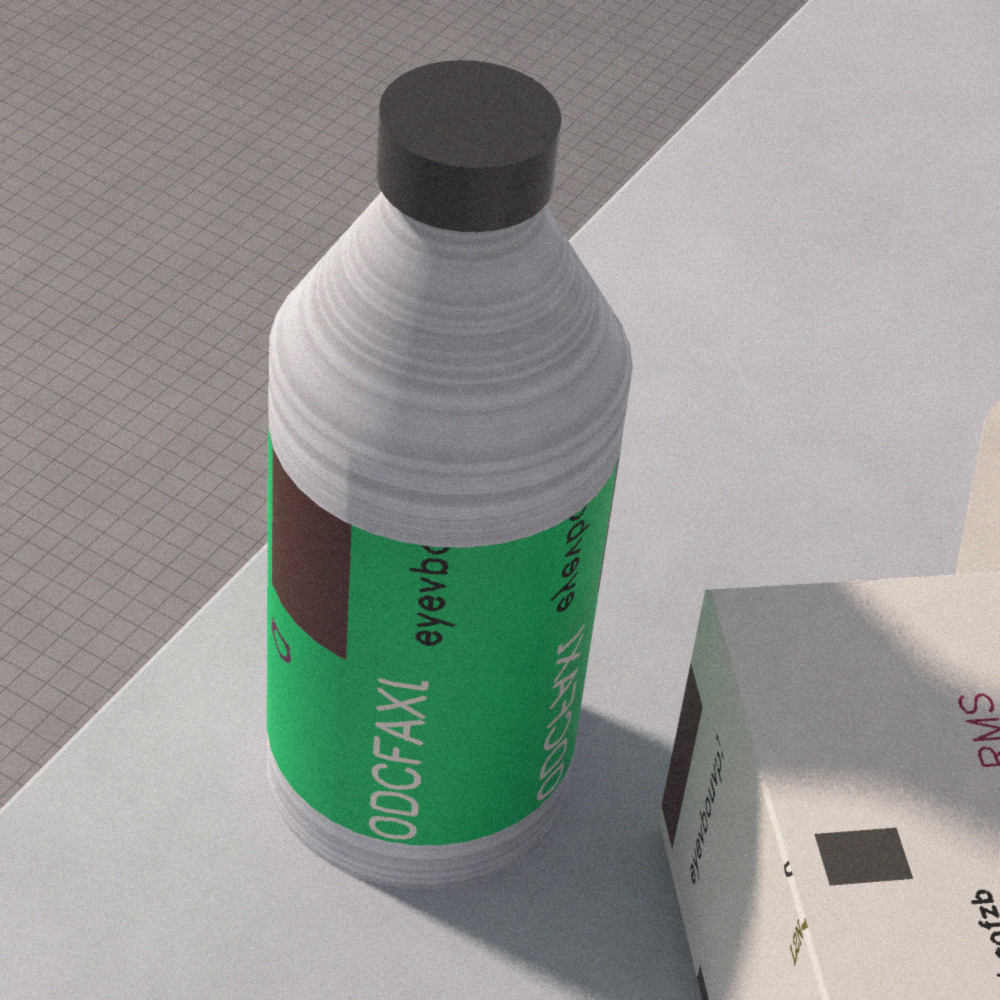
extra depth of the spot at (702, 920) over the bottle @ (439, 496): 61 mm.
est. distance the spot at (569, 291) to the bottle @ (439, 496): 42 mm.
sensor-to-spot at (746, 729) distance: 413 mm.
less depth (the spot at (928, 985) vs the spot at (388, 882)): The spot at (928, 985).
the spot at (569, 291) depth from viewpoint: 394 mm.
